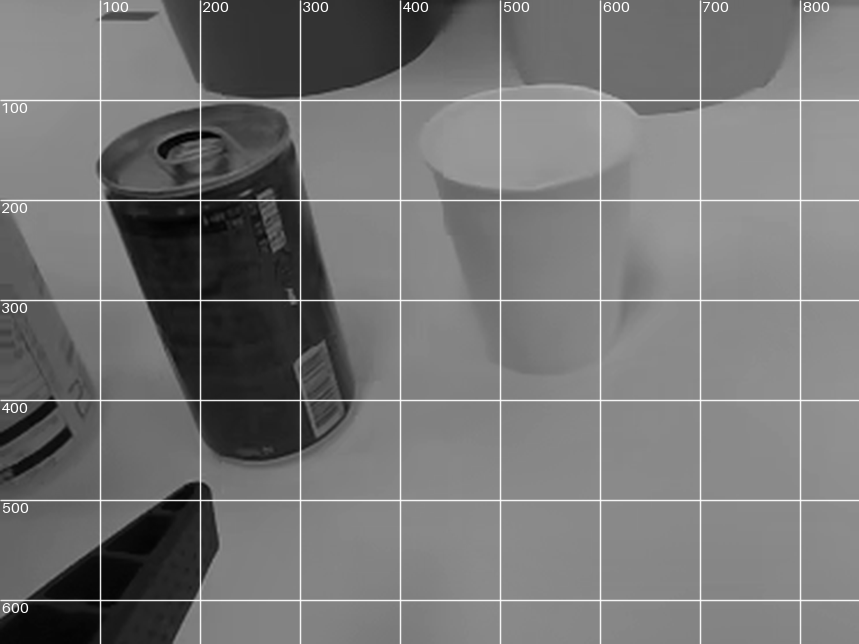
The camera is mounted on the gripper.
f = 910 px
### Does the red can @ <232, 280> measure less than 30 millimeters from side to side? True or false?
false

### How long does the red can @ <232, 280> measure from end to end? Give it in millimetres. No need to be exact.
111 millimeters

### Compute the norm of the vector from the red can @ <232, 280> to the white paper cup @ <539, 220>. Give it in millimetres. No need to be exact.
89 millimeters

